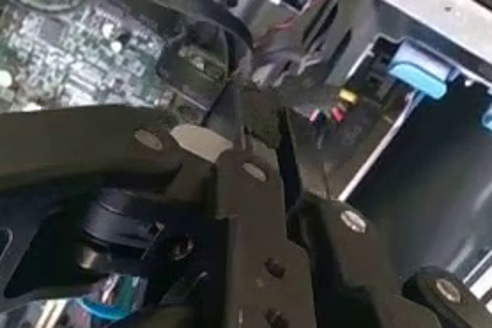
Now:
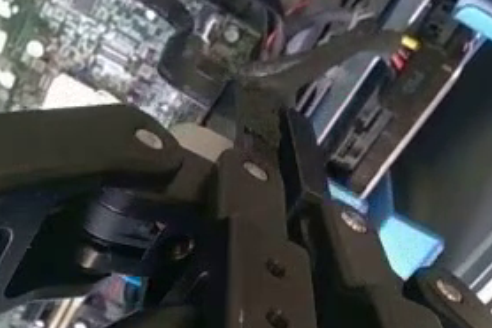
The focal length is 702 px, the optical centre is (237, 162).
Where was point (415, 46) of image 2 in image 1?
[353, 100]
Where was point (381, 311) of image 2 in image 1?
on the gripper
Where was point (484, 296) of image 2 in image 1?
out of view
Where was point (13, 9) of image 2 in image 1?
out of view
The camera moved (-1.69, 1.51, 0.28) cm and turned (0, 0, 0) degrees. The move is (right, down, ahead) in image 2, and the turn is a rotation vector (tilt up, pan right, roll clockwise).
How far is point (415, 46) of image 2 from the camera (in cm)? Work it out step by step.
In image 1: (353, 100)
Lens distortion: small
Without the rotation = (353, 100) rotated by (0, 0, 0) degrees = (353, 100)
Shift in x = 353 - 415 = -62 px
Pixels from centre = 353 - 237 = 116 px
Depth = (focal length * move right - pixels from centre * move ahead) / shift = (702 * (-1.69) - 116 * 0.28) / (-62) = (-1186.38 - 32.48) / (-62) = -1218.86 / (-62) = 19.7 cm
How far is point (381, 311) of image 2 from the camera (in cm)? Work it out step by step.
In image 1: it moves with the camera, so can't triangulate
Depth by eye ~ 9.5 cm
